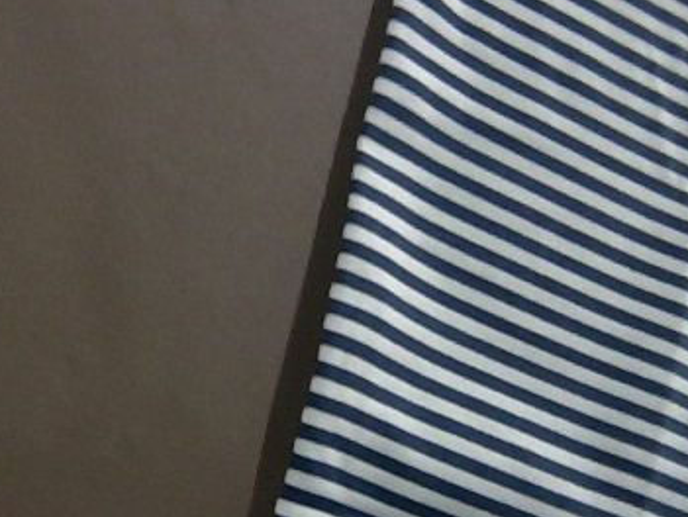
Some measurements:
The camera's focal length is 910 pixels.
1. What distance separates pixel (x=673, y=6) from the camera (cm)? A rough figure will do. Tell me briefly.
Looks like 31 cm.
2. Is pixel (x=402, y=449) nearer the camera than pixel (x=659, y=202), or is it the reverse? Tell me briefly.
Pixel (x=402, y=449) is nearer the lens.
3. Quick sanity check: pixel (x=679, y=508) more than 10 cm out from the camera?
yes
4. Calculate the distance from pixel (x=42, y=445) to pixel (x=679, y=508). (in cm) A rough figure will do. Tell me briefly.
roughly 19 cm
5. Give me the depth of pixel (x=545, y=410). (in cm) A rough figure will do. Tell me briefly.
I'd say 26 cm.
6. Which one is closer up, pixel (x=42, y=445) or pixel (x=565, y=173)? Tell me briefly.
Going with pixel (x=42, y=445).
7. I'm wondering how far pixel (x=402, y=449) is from pixel (x=545, y=410). (in cm) A rough figure will do. Tell me briefly.
Somewhere around 5 cm.
